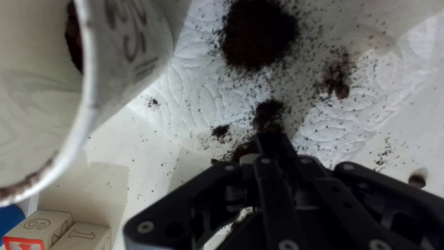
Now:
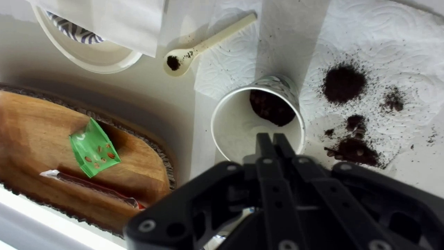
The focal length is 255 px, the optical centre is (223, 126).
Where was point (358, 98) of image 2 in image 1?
[282, 65]
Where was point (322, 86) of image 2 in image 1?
[220, 32]
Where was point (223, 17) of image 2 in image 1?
out of view
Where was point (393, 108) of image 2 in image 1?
[332, 93]
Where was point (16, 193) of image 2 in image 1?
out of view
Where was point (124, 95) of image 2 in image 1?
out of view
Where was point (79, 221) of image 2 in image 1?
out of view
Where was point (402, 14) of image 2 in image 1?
out of view
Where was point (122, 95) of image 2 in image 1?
out of view
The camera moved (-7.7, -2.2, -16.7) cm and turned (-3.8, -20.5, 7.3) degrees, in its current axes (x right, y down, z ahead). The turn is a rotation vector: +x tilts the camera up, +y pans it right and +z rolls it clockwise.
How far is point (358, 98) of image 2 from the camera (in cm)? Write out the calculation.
Match in image 1: (282, 65)
Lens distortion: small
Without the rotation = (282, 65) rotated by (3.8, 20.5, -7.3) degrees = (383, 20)
Disparity in y = 20 − 98 = -78 px
Pixels from centre = 20 − 126 = -106 px
Depth = (focal length × move down − pixels from centre × move ahead) ÷ disparity = (255 × (-2.2) − (-106) × (-16.7)) ÷ (-78) = (-561 − 1770.2) ÷ (-78) = -2331.2 ÷ (-78) = 29.9 cm
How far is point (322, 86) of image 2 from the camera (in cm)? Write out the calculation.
Match in image 1: (220, 32)
Lens distortion: small
Without the rotation = (220, 32) rotated by (3.8, 20.5, -7.3) degrees = (301, 1)
Disparity in y = 1 − 86 = -85 px
Pixels from centre = 1 − 126 = -125 px
Depth = (focal length × move down − pixels from centre × move ahead) ÷ disparity = (255 × (-2.2) − (-125) × (-16.7)) ÷ (-85) = (-561 − 2087.5) ÷ (-85) = -2648.5 ÷ (-85) = 31.2 cm
